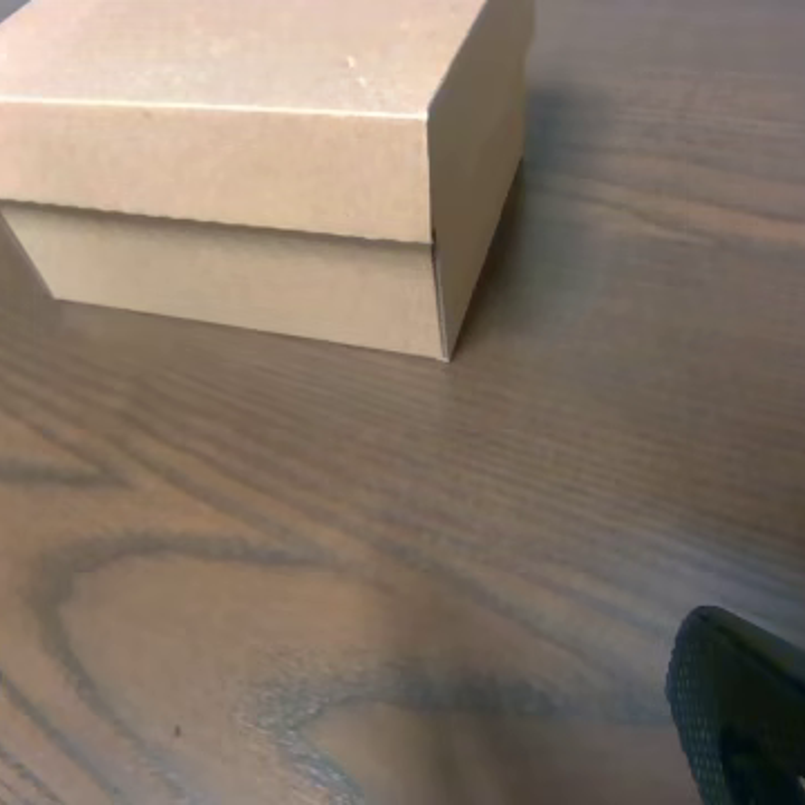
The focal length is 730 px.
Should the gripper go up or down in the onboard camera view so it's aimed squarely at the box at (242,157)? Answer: up
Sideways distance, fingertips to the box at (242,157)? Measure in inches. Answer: 1.0 in left
